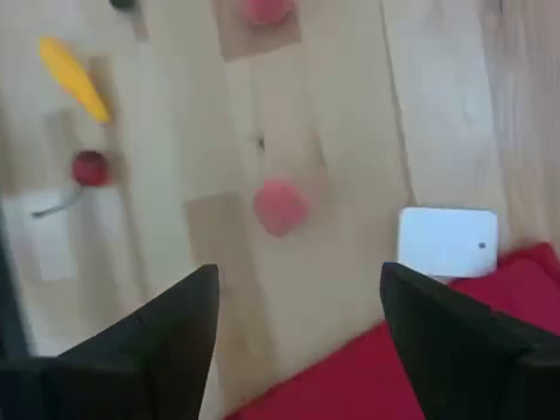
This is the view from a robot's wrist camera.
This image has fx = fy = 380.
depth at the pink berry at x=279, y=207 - 21.9 centimeters
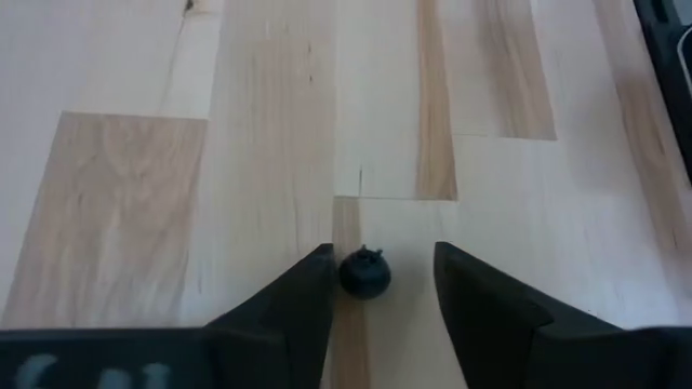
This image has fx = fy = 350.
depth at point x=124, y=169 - 11.1 centimeters
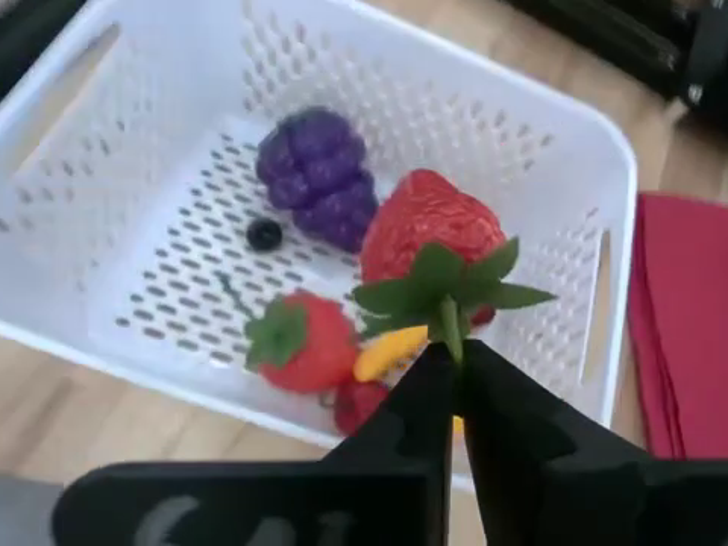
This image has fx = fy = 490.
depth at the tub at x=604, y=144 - 18.6 centimeters
